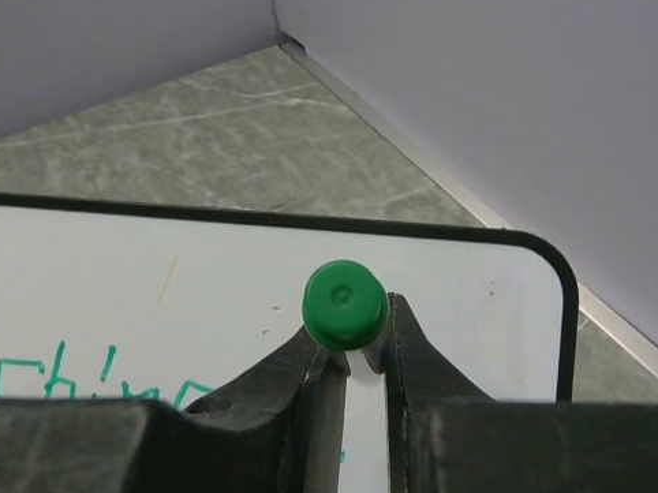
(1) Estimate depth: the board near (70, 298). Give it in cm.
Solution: 22.6 centimetres
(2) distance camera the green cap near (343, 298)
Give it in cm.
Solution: 9.7 centimetres
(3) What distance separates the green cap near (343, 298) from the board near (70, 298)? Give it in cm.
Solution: 18.1 centimetres
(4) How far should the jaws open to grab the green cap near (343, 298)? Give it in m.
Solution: 0.015 metres
